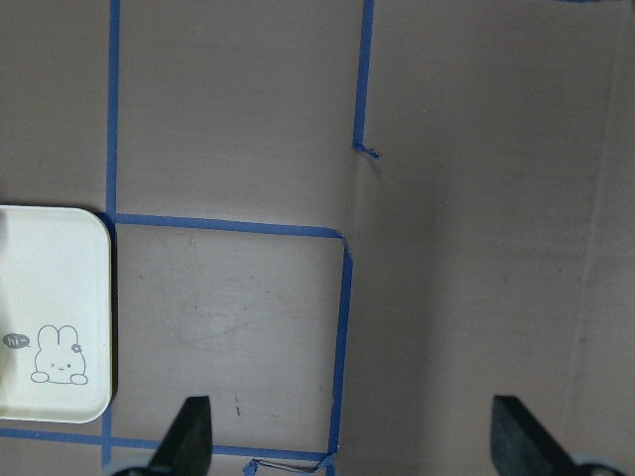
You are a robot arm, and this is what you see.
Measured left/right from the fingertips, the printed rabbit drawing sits 28.5 centimeters left.
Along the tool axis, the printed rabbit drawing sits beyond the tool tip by 30.7 centimeters.
